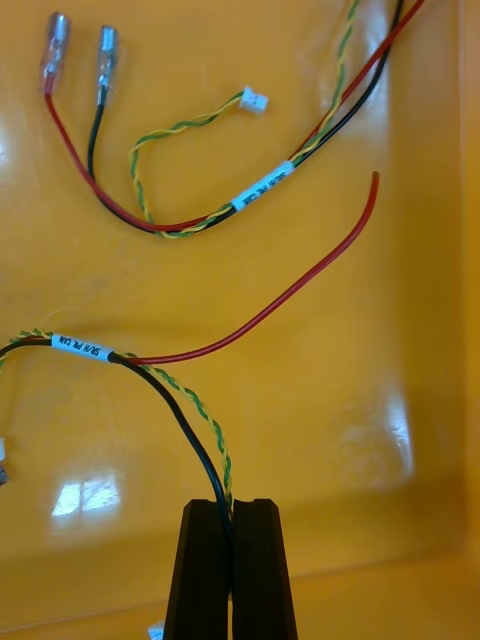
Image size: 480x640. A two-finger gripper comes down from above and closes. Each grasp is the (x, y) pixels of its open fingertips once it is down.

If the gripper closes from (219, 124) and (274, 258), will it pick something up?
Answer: Yes

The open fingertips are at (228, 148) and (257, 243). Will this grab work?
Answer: Yes

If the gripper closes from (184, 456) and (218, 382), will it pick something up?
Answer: Yes

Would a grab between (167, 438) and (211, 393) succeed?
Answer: Yes

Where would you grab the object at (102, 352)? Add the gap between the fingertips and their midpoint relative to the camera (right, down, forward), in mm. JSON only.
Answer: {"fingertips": [[150, 449], [221, 374]], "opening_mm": 42, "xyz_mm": [-18, 36, 153]}

